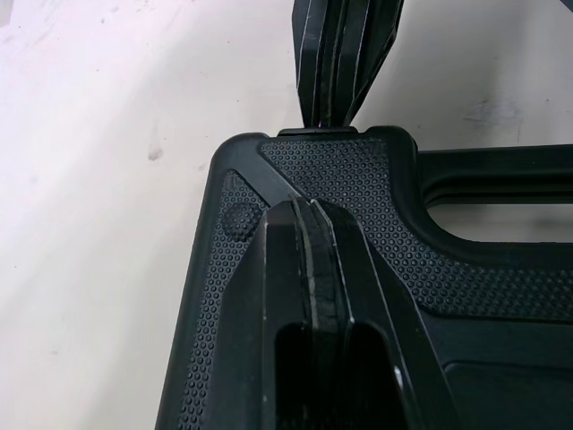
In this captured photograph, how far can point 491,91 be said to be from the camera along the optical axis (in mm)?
170

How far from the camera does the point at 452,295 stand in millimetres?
82

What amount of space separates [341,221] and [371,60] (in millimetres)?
59

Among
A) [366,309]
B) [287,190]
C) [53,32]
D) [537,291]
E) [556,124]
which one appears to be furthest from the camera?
[53,32]

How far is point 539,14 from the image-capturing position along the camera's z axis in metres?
0.186

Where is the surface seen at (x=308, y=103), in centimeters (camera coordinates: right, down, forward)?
(0.7, -3.6, 11.5)

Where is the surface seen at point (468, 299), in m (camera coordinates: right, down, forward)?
(0.042, 0.020, 0.080)

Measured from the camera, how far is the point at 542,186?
10.5 centimetres

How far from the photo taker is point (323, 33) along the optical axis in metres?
0.105

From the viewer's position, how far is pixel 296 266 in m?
0.063

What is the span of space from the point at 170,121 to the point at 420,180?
0.521ft

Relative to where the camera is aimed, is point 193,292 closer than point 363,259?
No

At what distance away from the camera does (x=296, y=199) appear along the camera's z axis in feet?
0.317

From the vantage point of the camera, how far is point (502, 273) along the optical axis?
0.266 feet

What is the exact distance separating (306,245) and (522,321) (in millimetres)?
52

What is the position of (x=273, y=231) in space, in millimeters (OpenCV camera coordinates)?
(-3, 4, 72)

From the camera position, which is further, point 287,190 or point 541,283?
point 287,190

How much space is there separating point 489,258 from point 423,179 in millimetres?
34

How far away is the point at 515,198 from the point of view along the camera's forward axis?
0.111 meters

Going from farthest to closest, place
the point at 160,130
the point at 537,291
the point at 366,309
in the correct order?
the point at 160,130
the point at 537,291
the point at 366,309

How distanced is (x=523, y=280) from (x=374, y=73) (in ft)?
0.245

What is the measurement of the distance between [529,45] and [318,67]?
0.141m

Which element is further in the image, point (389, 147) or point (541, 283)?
point (389, 147)
